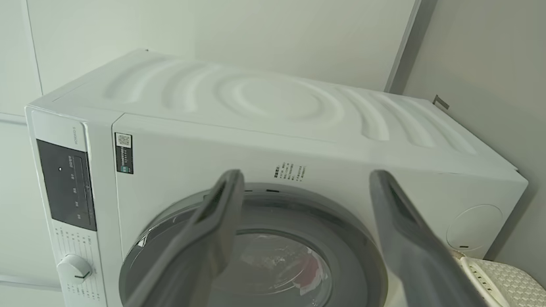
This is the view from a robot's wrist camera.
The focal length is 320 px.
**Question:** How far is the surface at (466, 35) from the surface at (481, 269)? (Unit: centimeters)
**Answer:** Just about 56.3 centimeters.

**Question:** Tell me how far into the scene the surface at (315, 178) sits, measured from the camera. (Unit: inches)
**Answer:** Looks like 18.8 inches.

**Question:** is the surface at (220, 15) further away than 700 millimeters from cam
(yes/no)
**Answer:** yes

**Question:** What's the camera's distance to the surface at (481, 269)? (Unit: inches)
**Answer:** The depth is 17.7 inches.

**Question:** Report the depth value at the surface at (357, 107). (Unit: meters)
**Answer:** 0.695 meters, roughly.

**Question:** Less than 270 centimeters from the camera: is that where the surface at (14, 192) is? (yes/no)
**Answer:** yes

